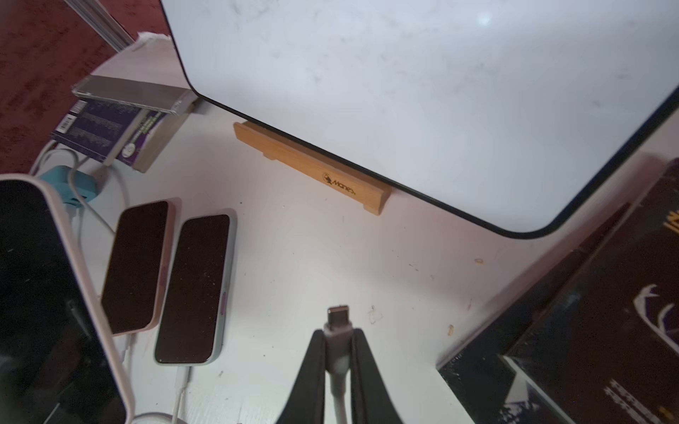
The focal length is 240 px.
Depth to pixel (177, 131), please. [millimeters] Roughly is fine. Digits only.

379

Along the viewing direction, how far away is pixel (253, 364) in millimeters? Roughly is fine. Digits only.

230

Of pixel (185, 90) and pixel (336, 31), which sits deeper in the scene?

pixel (185, 90)

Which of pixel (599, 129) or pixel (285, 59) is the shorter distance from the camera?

pixel (599, 129)

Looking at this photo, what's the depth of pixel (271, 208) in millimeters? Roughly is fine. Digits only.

288

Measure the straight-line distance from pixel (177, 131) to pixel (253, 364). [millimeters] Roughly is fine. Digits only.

341

